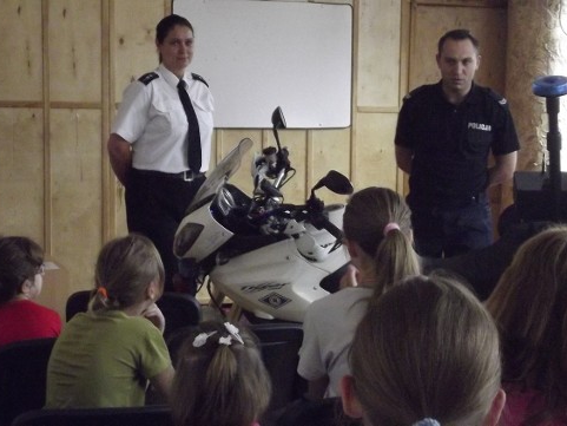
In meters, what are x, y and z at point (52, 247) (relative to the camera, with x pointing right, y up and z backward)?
(-1.43, -0.21, -5.85)

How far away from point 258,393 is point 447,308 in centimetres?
69

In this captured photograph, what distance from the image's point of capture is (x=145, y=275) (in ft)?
8.18

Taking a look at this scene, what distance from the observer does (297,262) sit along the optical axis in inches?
138

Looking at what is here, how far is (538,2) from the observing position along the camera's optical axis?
6315 mm

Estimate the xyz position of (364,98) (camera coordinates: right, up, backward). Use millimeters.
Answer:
(549, 773, -6481)

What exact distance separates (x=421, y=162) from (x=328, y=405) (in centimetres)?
253

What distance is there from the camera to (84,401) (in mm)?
2291

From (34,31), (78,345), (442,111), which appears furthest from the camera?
(34,31)

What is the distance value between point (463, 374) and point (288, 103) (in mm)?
5254

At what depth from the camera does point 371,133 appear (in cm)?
652

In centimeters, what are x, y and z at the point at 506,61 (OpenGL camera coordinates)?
(154, 105, -668)

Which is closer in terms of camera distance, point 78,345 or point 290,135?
point 78,345

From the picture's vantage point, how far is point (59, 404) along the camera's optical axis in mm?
2283

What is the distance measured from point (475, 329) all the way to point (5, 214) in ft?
16.4

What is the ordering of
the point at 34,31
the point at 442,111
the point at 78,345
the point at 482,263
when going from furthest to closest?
the point at 34,31, the point at 442,111, the point at 482,263, the point at 78,345

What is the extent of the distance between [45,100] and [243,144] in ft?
7.90

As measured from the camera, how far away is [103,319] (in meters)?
2.34

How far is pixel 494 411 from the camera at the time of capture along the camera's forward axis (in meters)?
1.19

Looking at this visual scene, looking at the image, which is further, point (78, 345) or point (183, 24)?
point (183, 24)

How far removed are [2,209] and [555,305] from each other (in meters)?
4.62

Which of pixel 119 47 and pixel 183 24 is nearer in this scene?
pixel 183 24

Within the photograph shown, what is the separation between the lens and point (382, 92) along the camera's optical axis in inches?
256
